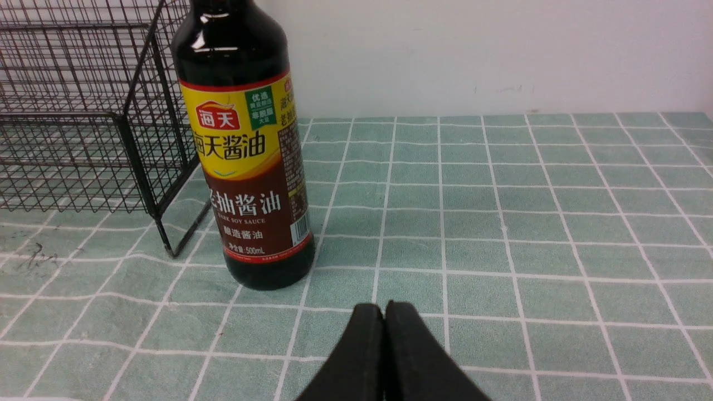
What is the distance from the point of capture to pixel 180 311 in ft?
1.099

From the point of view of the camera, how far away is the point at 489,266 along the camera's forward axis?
0.360m

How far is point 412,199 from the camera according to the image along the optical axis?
44.0 centimetres

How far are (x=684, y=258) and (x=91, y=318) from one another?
0.407m

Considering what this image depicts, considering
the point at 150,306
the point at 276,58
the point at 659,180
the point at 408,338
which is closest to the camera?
the point at 408,338

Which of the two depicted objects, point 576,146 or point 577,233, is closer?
point 577,233

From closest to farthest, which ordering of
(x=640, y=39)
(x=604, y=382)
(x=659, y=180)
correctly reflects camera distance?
(x=604, y=382) → (x=659, y=180) → (x=640, y=39)

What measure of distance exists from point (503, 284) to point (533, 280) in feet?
0.069

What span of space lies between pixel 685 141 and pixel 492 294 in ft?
0.960

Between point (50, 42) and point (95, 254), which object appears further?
point (50, 42)

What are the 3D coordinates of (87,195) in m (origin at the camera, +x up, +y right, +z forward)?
(0.013, -0.253, 0.459)

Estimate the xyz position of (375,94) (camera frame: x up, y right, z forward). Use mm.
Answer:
(131, 9, 574)

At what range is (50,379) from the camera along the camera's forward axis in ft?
0.975

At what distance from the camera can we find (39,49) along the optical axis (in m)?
0.545

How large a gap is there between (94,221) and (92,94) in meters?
0.223

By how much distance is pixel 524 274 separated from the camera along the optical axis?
352 mm

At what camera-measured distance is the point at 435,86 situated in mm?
564

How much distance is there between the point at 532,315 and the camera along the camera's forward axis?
32.0 centimetres

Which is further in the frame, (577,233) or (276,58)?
(577,233)

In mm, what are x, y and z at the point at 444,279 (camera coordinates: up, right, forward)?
(-49, 54, 351)

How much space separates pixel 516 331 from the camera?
12.21 inches

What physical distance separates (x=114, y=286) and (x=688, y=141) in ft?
1.691

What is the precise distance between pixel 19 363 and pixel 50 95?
0.385 m
